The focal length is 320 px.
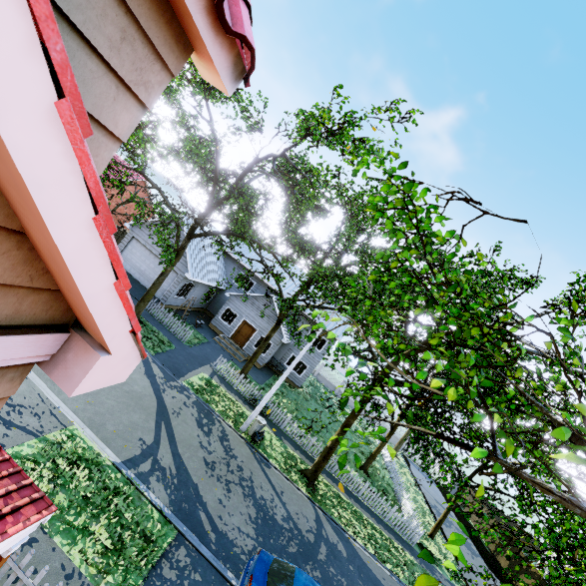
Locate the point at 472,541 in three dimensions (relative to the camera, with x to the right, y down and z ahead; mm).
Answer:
(15393, 21293, 27767)

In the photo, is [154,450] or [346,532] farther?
[346,532]

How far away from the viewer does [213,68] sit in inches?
77.0

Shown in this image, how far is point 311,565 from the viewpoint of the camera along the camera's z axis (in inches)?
467

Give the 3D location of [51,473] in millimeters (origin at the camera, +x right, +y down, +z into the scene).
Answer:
(-6172, 4608, 8160)

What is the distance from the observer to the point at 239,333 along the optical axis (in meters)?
28.2

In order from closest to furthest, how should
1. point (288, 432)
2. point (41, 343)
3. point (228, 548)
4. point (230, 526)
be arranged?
1. point (41, 343)
2. point (228, 548)
3. point (230, 526)
4. point (288, 432)

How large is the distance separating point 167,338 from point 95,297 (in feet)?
66.4

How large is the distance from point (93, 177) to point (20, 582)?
7955 mm

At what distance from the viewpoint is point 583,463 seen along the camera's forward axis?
4.05 ft

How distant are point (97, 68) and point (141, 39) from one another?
283 millimetres

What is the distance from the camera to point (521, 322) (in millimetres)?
3889

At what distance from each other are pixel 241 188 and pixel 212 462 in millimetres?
13354

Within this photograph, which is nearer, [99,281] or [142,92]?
[99,281]

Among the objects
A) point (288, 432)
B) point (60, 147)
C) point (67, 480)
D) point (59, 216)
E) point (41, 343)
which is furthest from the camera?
point (288, 432)

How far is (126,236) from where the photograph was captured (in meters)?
24.9

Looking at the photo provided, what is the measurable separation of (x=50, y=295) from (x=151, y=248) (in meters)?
25.1

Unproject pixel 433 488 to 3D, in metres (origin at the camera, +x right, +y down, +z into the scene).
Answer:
(15.06, 20.93, 34.59)

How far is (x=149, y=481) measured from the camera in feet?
33.3

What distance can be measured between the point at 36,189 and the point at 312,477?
18.9 meters

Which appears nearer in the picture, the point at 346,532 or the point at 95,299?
the point at 95,299

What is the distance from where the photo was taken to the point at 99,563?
23.2 ft

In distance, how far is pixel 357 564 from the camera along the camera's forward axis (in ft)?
45.5
